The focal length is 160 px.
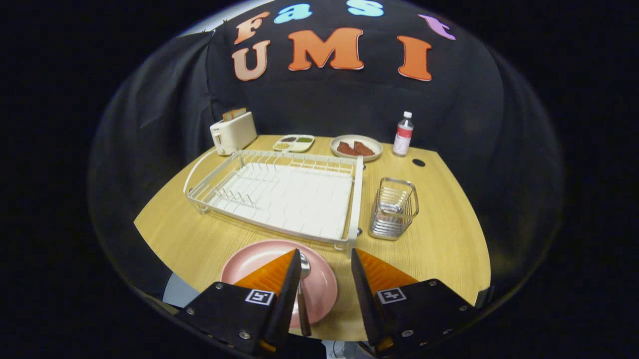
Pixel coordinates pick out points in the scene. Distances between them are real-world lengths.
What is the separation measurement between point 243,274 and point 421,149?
77.0 centimetres

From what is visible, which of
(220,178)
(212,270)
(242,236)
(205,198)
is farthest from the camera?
(220,178)

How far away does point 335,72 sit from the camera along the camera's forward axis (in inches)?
21.09

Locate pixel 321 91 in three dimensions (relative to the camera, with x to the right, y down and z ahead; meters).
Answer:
(-0.013, -0.487, 0.620)

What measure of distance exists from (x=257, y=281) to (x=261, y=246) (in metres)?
0.195

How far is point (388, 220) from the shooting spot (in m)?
0.258

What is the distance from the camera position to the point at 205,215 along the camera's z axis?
0.335 meters

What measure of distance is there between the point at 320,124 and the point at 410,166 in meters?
0.477

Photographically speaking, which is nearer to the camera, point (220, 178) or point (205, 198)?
point (205, 198)

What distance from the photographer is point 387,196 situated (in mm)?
337

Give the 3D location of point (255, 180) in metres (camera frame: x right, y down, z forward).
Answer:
(-0.201, -0.017, 0.444)

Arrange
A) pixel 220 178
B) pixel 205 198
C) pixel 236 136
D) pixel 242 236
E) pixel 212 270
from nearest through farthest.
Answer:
pixel 212 270
pixel 242 236
pixel 205 198
pixel 220 178
pixel 236 136

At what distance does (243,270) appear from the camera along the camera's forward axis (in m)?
0.223

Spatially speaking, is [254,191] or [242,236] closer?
[242,236]

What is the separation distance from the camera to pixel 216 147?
0.544m

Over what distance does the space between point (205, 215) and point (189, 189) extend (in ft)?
0.607

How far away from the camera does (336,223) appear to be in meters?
0.326

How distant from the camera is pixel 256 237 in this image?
0.295 m

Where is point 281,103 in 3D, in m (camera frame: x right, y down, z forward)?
(-0.217, -0.479, 0.710)

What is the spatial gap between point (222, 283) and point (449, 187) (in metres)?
0.567

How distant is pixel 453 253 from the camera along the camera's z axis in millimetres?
238

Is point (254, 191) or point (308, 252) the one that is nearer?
point (308, 252)

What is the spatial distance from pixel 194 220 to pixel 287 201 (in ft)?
0.866
